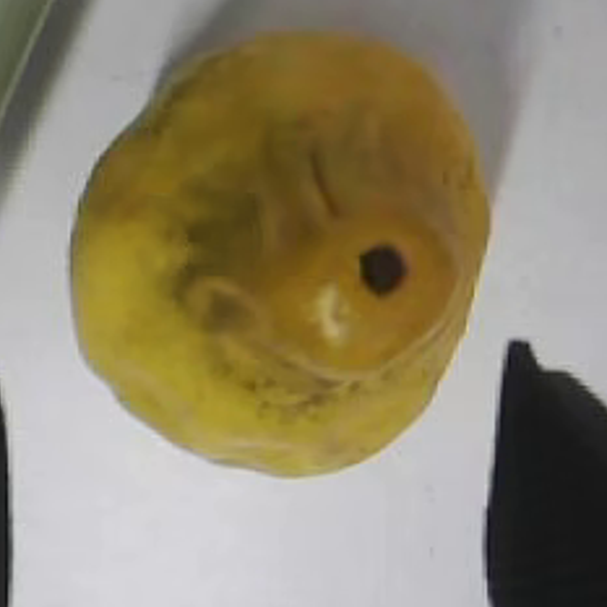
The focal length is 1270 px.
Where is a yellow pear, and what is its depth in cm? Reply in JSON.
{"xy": [282, 235], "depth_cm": 16.6}
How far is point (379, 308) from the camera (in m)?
0.156
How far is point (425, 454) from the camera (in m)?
0.244
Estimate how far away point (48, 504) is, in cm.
25.6
